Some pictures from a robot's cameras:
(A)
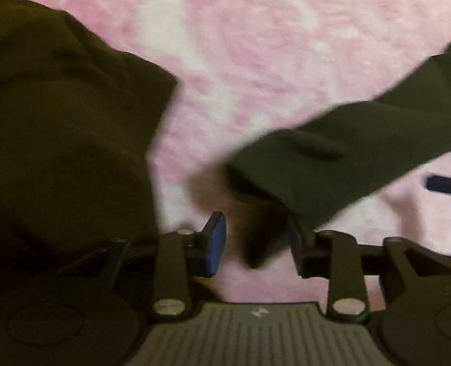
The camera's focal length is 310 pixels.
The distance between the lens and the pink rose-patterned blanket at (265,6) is 242 mm.
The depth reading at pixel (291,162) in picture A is 231 mm.
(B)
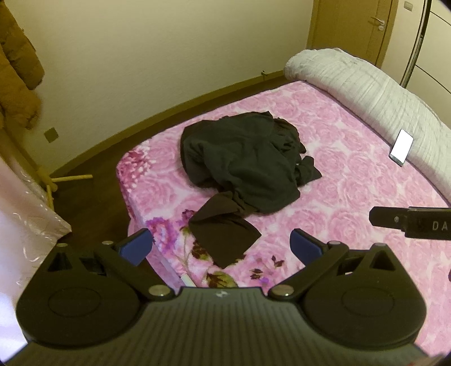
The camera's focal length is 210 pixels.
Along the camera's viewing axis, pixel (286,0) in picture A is 253 mm out.
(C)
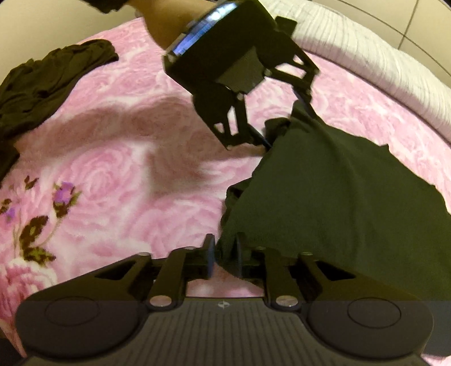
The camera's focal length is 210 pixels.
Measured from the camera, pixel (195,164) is 254 mm away.
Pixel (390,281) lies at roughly 170 mm from the camera.
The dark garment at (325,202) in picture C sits 225 mm from the camera.
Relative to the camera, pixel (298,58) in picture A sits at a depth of 259 mm.
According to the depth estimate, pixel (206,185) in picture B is 536 mm from the camera.
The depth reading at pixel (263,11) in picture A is 241 mm.
